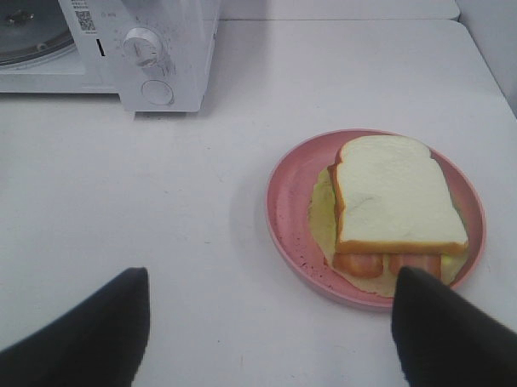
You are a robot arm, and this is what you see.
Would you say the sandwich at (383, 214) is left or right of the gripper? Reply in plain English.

Relative to the end effector, the sandwich at (383, 214) falls on the right.

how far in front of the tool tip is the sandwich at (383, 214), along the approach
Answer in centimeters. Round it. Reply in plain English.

The approach-axis offset between the TCP and the sandwich at (383, 214) is 24 cm.

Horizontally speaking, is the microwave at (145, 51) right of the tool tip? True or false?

false

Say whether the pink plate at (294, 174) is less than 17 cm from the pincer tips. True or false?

false

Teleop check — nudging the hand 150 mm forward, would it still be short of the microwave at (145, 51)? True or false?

true

